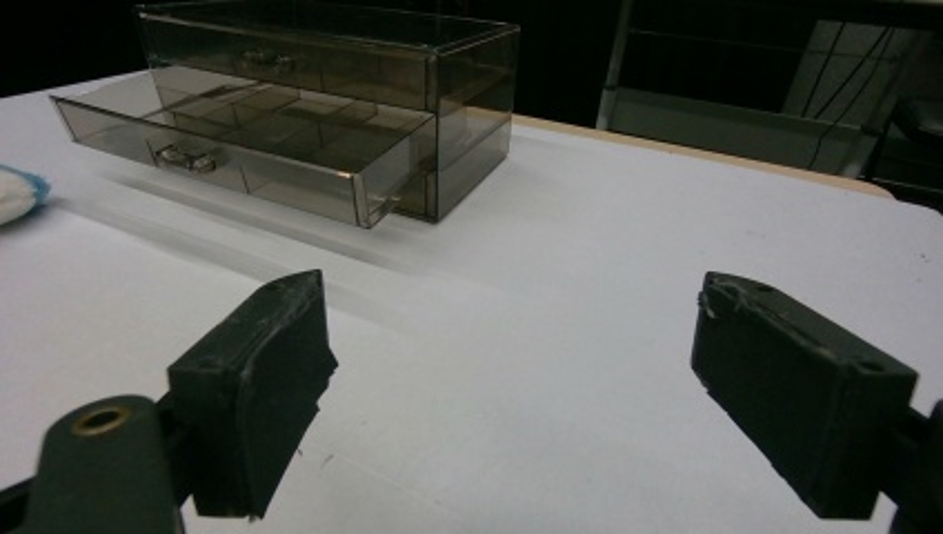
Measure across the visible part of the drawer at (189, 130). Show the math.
Real size ~ 22.7 cm
Edge pixels: (57, 105), (416, 173)
Size in the image = sqrt((416 - 57)**2 + (173 - 105)**2) = 365 px
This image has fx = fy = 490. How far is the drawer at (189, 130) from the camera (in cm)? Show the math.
Depth = focal length * real size / size in the image = 490 * 22.7 / 365 = 30.5 cm
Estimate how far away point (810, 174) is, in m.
0.454
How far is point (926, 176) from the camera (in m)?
1.766
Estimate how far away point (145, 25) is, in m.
0.329
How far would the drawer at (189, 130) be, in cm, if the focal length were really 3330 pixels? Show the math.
Depth = focal length * real size / size in the image = 3330 * 22.7 / 365 = 207.1 cm
